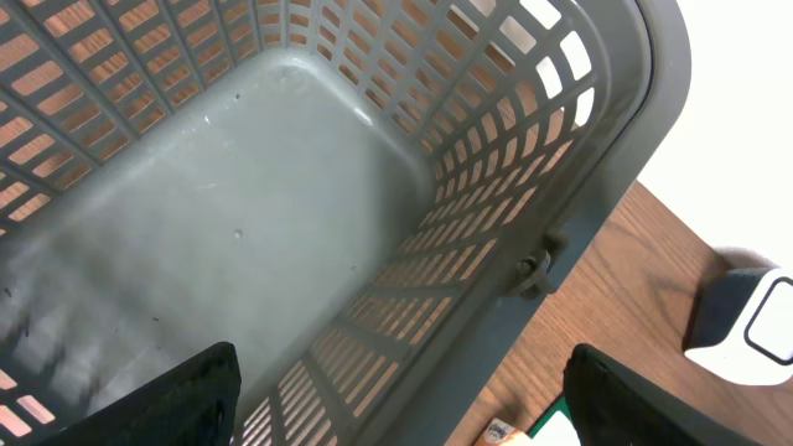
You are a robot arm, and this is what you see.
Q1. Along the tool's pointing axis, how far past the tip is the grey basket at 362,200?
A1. around 29.7 cm

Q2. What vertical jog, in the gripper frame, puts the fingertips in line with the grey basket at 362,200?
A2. 8.2 cm down

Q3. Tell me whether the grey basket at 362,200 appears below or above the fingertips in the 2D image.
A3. above

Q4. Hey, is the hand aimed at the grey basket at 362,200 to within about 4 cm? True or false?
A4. false

